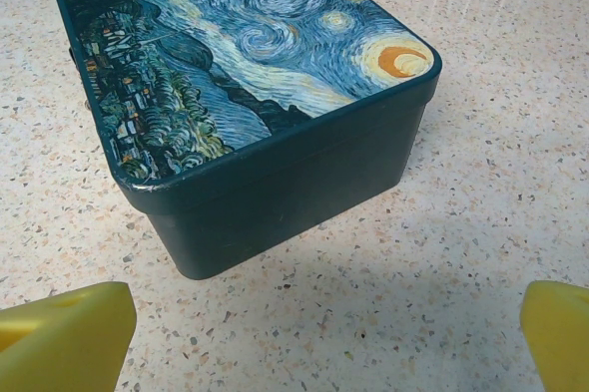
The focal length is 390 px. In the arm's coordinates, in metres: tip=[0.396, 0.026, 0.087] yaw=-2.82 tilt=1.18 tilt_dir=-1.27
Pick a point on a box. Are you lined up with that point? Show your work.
Box: pixel (258, 95)
Spot straight below the gripper: (316, 375)
Gap right in the picture: about -0.024 m
Gap up in the picture: about 0.073 m
Picture right, in the arm's axes = (cos(yaw), sin(yaw)) = (cos(-2.82), sin(-2.82)) = (-0.949, -0.316)
Picture up, in the arm's axes = (-sin(yaw), cos(yaw)) = (0.316, -0.949)
Move = gap right * picture right + gap up * picture up = -0.024 * (-0.949, -0.316) + 0.073 * (0.316, -0.949) = (0.046, -0.062) m
New position = tip + move = (0.396, 0.026) + (0.046, -0.062) = (0.442, -0.036) m
Length of the move = sqrt(0.046^2 + (-0.062)^2) = 0.077 m
Lined up (within 0.02 m)? 0.077 >= 0.02, so no
